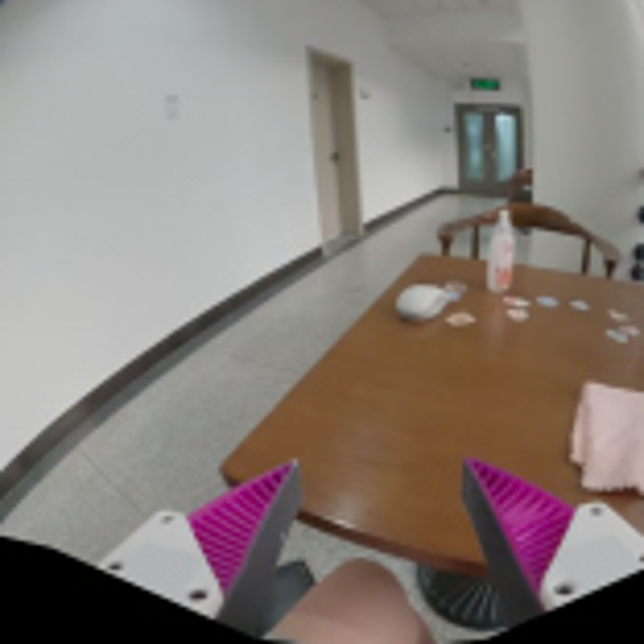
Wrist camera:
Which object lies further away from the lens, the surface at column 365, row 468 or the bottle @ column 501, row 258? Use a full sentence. Between the surface at column 365, row 468 and the bottle @ column 501, row 258, the greater distance from the camera belongs to the bottle @ column 501, row 258.
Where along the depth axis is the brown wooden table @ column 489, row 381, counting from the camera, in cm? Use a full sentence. The camera's distance to the brown wooden table @ column 489, row 381 comes out to 39.4 cm.
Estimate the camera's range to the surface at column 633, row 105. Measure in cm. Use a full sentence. The camera sees the surface at column 633, row 105 at a depth of 89.1 cm.
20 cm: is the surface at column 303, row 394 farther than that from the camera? yes
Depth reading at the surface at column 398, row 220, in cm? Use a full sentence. The surface at column 398, row 220 lies at roughly 464.2 cm from the camera.
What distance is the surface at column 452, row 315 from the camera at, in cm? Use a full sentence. The surface at column 452, row 315 lies at roughly 55.6 cm from the camera.
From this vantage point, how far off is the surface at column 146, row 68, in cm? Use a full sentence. The camera is separated from the surface at column 146, row 68 by 144.7 cm.
